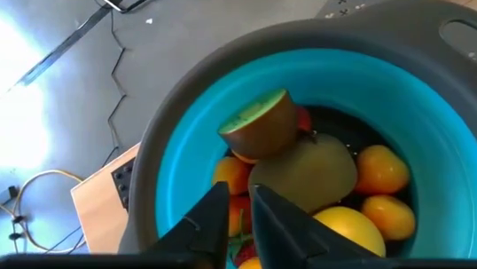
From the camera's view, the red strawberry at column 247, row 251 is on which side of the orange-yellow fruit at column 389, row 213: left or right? left
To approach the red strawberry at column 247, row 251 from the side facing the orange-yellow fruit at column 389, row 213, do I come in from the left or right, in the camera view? right
